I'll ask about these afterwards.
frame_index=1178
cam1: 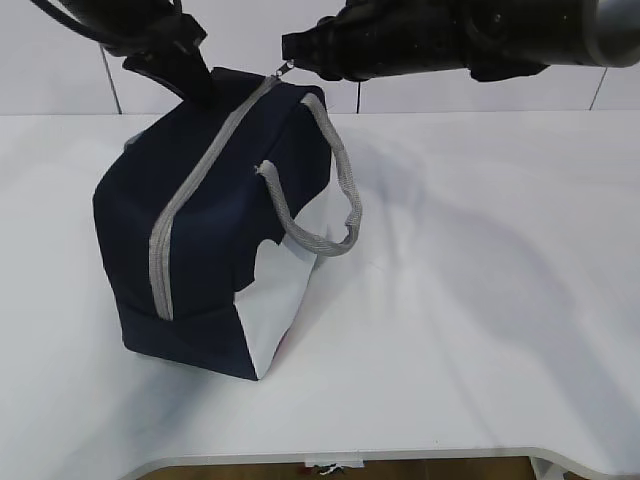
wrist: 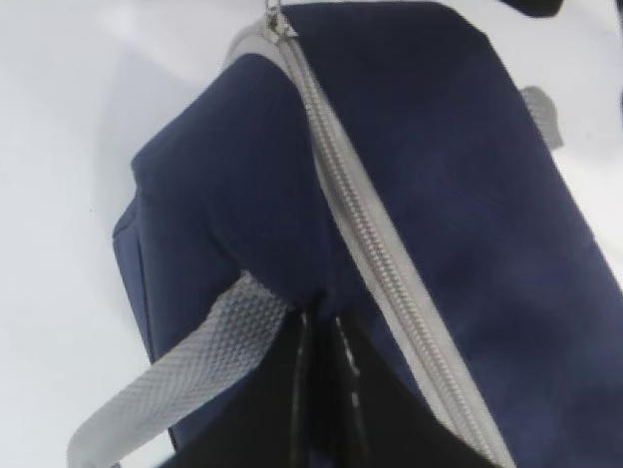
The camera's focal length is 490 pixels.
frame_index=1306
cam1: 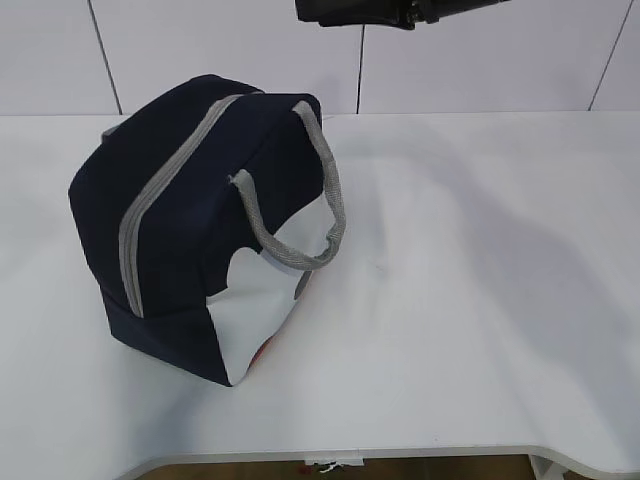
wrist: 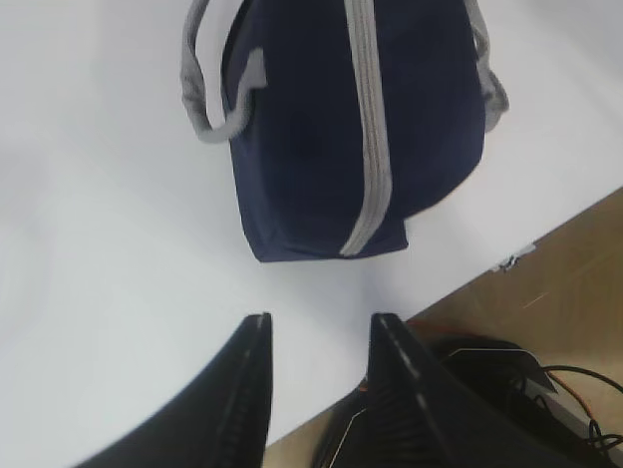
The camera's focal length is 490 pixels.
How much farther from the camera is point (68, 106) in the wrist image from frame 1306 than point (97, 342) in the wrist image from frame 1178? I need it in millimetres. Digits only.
154
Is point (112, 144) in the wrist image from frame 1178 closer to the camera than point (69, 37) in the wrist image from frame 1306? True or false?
true
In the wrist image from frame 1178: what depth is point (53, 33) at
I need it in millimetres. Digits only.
288
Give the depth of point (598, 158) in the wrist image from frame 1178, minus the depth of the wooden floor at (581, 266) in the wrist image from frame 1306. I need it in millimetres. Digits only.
-867
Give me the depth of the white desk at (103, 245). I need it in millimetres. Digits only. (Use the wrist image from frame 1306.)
433
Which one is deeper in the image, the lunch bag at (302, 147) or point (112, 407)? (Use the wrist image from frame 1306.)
point (112, 407)
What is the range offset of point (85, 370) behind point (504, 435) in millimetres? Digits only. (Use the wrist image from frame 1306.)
342
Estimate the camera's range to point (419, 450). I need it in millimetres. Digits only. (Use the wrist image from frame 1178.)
67
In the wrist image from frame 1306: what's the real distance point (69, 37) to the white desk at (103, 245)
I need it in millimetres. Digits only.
206
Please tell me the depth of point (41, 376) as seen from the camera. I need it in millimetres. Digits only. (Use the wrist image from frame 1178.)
293
